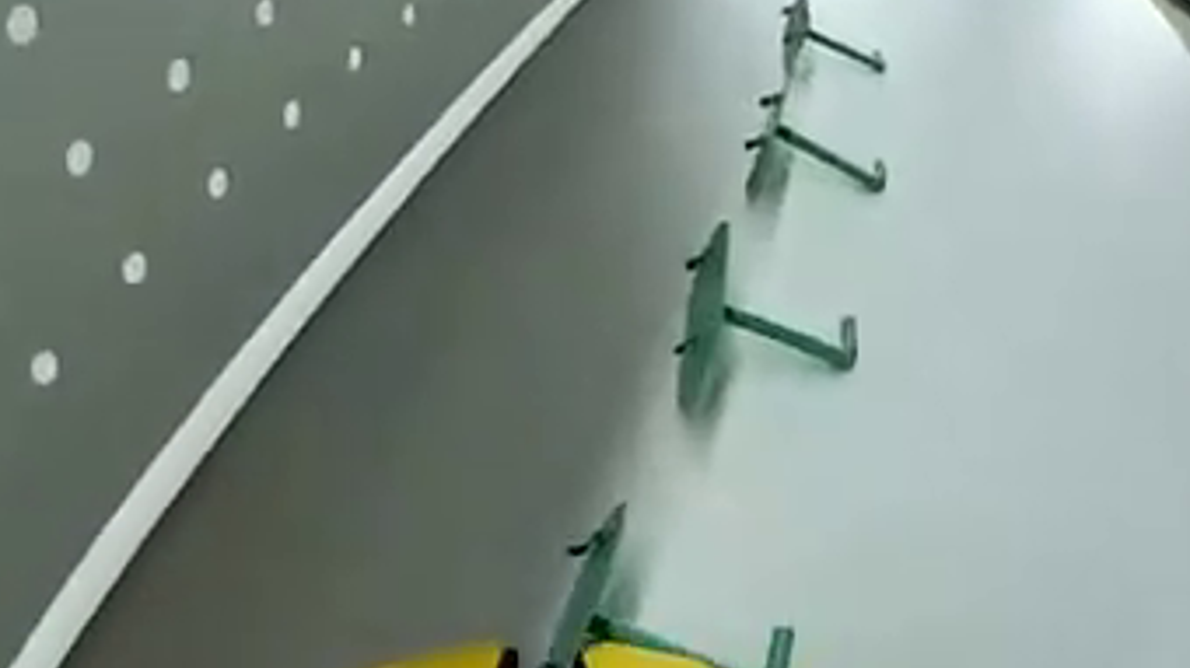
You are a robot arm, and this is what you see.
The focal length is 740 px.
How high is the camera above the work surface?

5.3 inches

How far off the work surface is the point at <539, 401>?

0.0 inches

